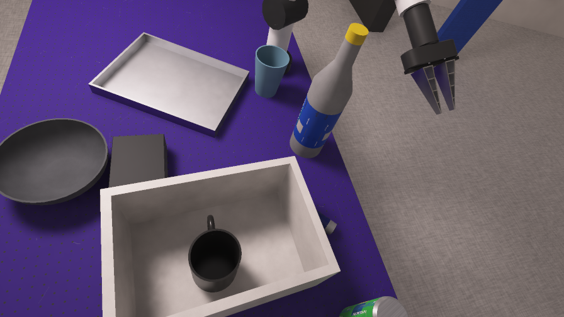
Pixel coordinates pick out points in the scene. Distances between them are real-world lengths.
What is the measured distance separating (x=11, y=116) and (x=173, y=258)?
0.439m

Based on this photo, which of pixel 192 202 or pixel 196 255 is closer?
pixel 196 255

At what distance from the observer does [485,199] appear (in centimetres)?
154.8

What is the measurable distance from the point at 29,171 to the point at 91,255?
0.197 metres

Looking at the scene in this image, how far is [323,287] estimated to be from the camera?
1.690ft

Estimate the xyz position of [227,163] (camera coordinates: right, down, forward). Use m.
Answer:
(-0.115, 0.010, 0.611)

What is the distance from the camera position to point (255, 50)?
82.8 centimetres

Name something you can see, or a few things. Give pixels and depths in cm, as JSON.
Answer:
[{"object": "mug", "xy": [214, 258], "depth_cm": 49.8}, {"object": "box", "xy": [138, 159], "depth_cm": 52.5}, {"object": "cup", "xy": [267, 73], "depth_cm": 66.0}, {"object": "bottle", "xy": [327, 97], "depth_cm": 50.4}]

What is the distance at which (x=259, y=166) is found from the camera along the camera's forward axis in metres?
0.482

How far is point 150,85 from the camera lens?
2.223ft

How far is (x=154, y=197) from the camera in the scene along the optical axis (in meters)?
0.451

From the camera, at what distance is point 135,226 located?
503 millimetres

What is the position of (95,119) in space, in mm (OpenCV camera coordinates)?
(-387, -81, 604)

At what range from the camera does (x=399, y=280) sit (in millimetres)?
1211

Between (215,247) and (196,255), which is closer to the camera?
(196,255)

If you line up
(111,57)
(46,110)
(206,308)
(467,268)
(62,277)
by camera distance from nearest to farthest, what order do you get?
1. (206,308)
2. (62,277)
3. (46,110)
4. (111,57)
5. (467,268)

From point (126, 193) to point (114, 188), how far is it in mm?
17

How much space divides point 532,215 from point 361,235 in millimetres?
1533
